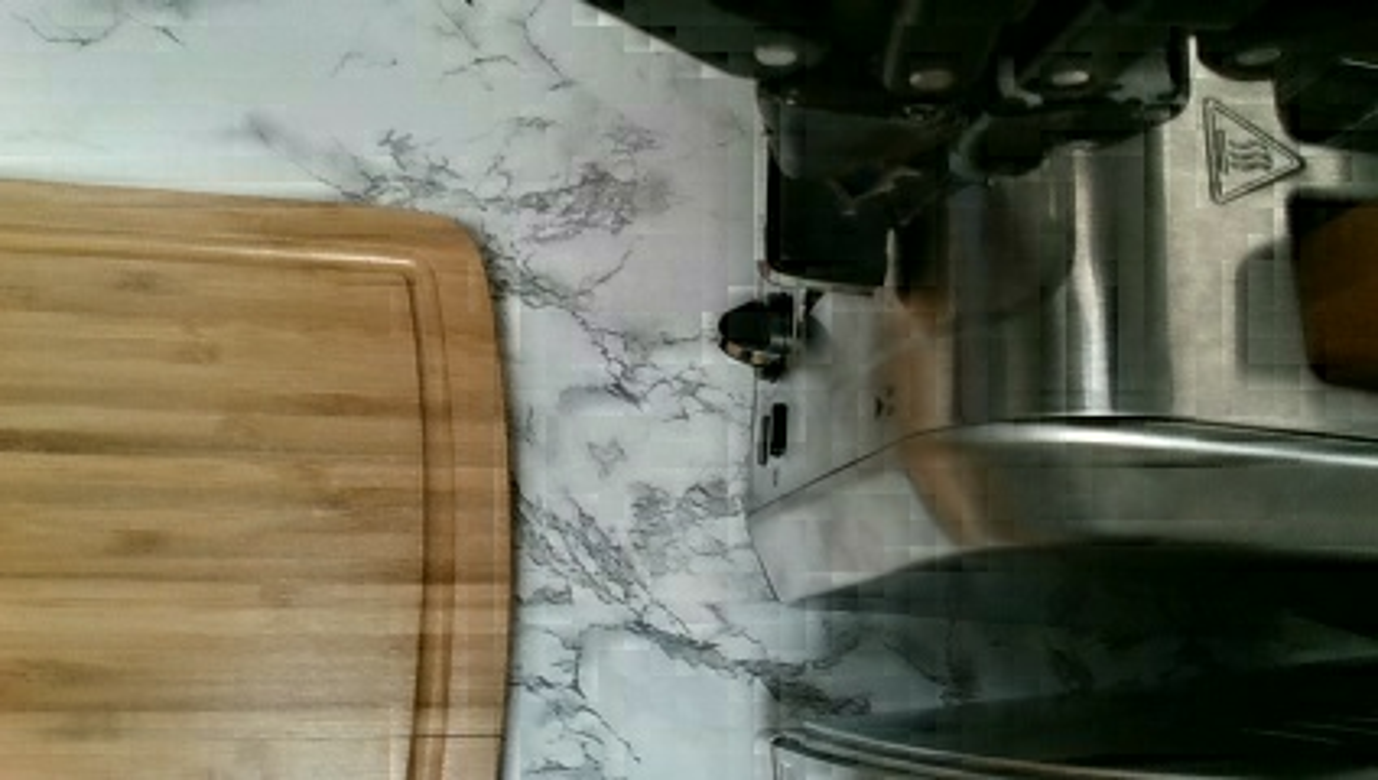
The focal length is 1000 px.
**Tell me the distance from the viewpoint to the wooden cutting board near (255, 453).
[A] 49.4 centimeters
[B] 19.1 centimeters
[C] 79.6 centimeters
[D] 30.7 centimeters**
[D]

